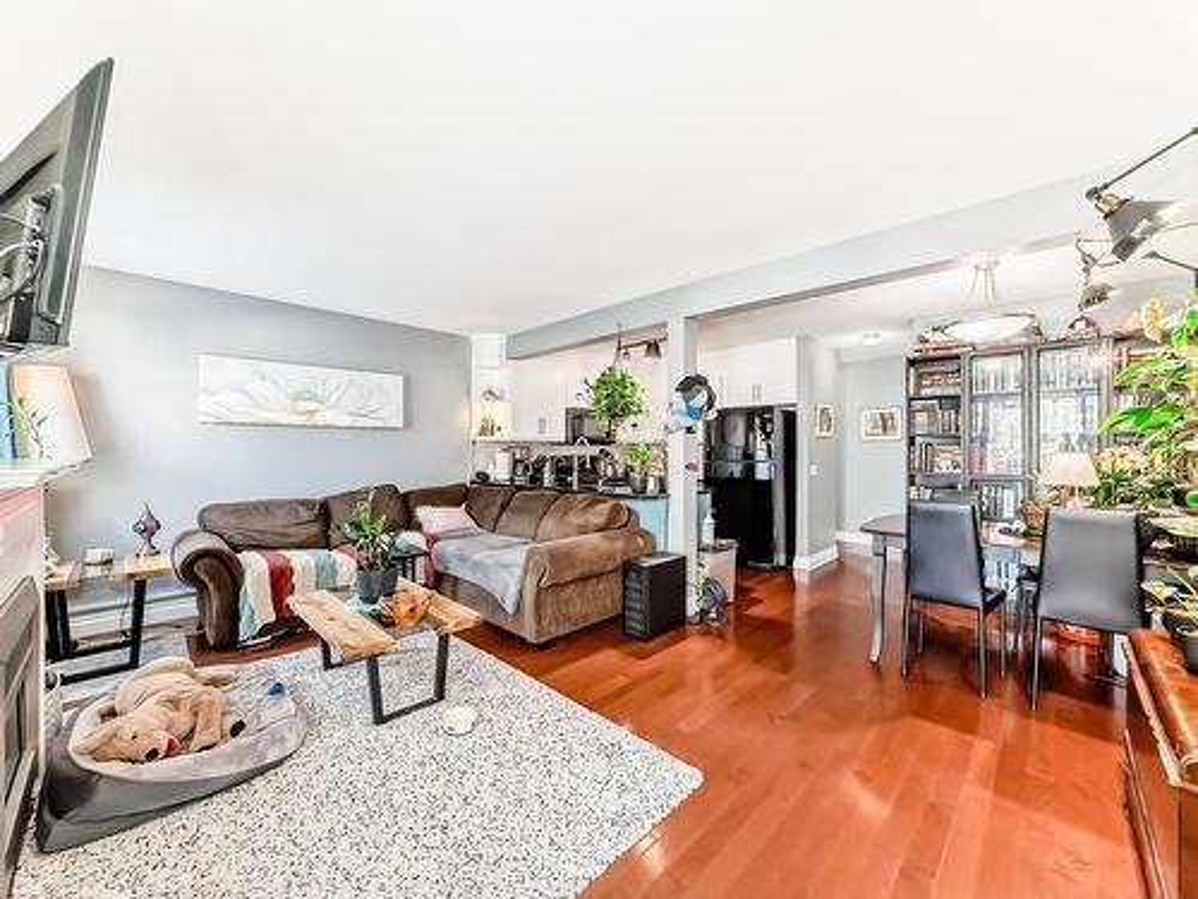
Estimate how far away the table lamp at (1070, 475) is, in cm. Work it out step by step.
Endpoints: (1041, 478), (1098, 478)
Actual size ≈ 32.0 cm
Apparent size = 1098 − 1041 = 57 px
Focal length ≈ 510 px
Distance = focal length × actual size / apparent size = 510 × 32.0 / 57 = 286.3 cm
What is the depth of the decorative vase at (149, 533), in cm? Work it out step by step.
Endpoints: (144, 506), (159, 553)
Actual size ≈ 31.6 cm
Apparent size = √((159 − 144)² + (553 − 506)²) = 49 px
Distance = focal length × actual size / apparent size = 510 × 31.6 / 49 = 328.9 cm
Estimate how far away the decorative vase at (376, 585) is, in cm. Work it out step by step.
Endpoints: (355, 585), (397, 585)
Actual size ≈ 21.9 cm
Apparent size = 397 − 355 = 42 px
Distance = focal length × actual size / apparent size = 510 × 21.9 / 42 = 265.9 cm
